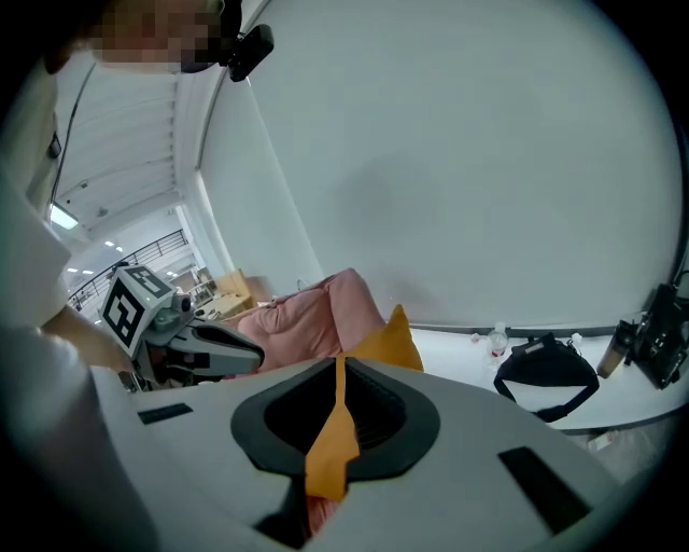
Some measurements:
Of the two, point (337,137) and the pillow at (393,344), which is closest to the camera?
The pillow at (393,344).

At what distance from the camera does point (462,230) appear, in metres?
0.437 m.

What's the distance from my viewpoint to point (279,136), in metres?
0.628 m.

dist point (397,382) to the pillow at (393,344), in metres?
0.244 m.

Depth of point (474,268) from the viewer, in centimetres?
46.4 cm.

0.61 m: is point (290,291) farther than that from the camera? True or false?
True.

